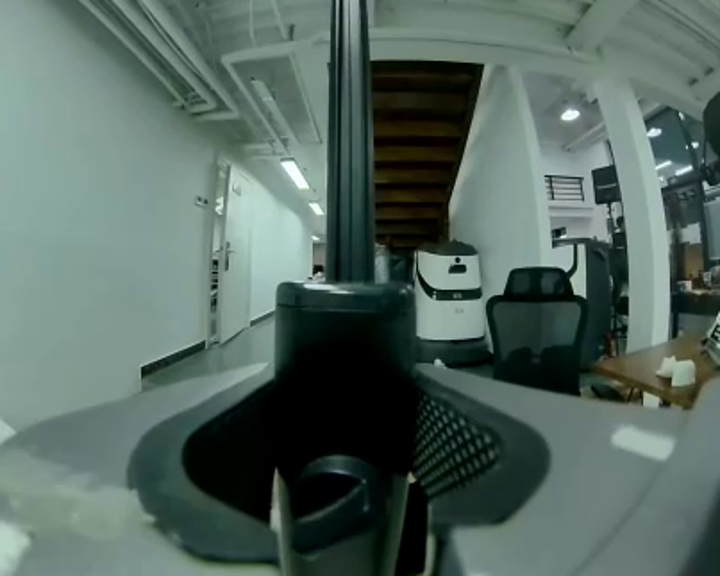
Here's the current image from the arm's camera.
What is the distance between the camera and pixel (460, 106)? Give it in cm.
191 cm.

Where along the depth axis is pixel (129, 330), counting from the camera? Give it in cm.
155 cm.

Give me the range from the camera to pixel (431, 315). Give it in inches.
88 in.

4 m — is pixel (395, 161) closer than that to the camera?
Yes.

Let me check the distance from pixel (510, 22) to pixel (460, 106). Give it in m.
0.79 m.

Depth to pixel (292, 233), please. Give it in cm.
440 cm.

